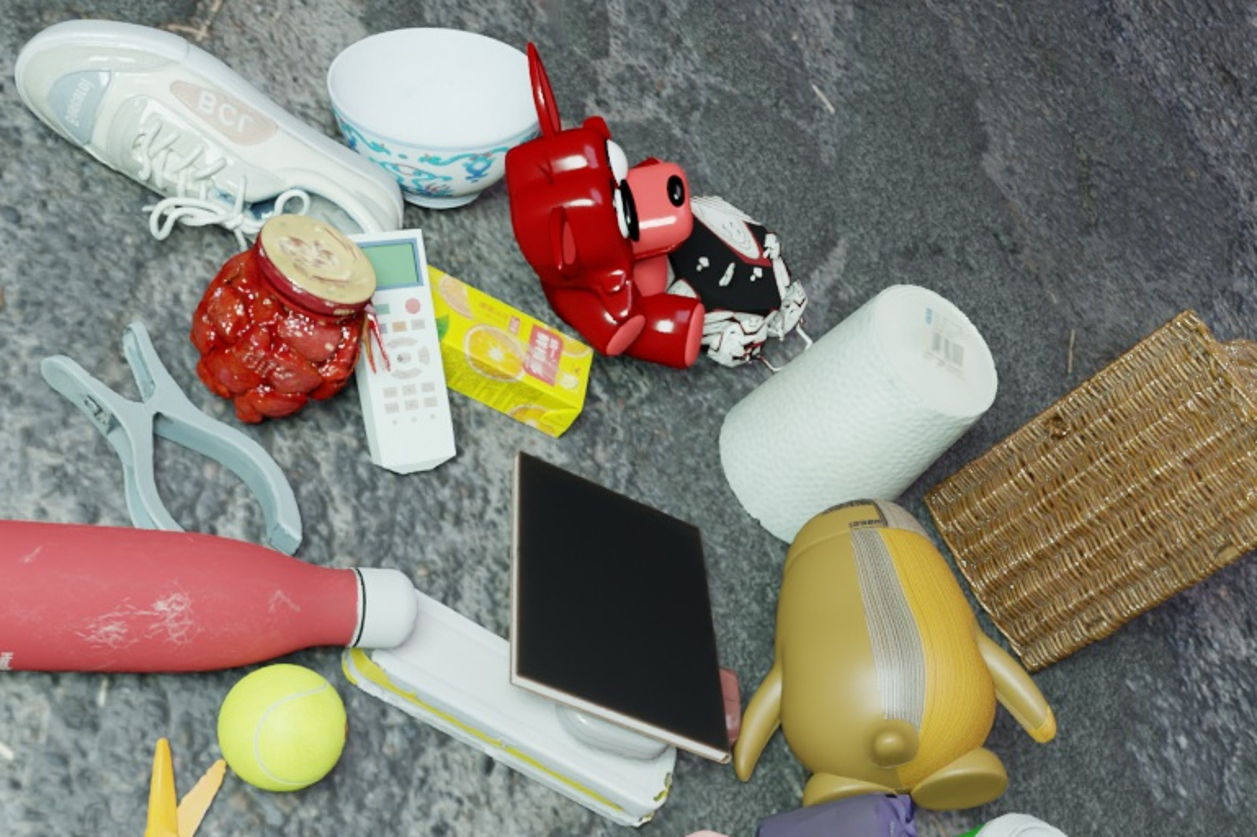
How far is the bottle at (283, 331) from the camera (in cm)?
86.1
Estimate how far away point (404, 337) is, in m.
0.901
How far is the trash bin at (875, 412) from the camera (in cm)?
104.2
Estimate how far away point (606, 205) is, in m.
0.909
